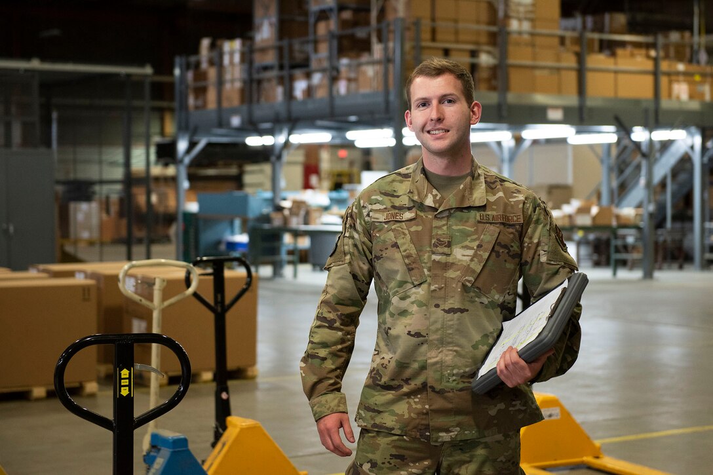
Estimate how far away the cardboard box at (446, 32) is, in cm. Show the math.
Endpoints: (434, 32), (456, 32)
Physical size ≈ 33.8 cm
Apparent size = 456 - 434 = 22 px
Focal length ≈ 930 px
Depth = focal length · physical size / apparent size = 930 · 33.8 / 22 = 1428.8 cm
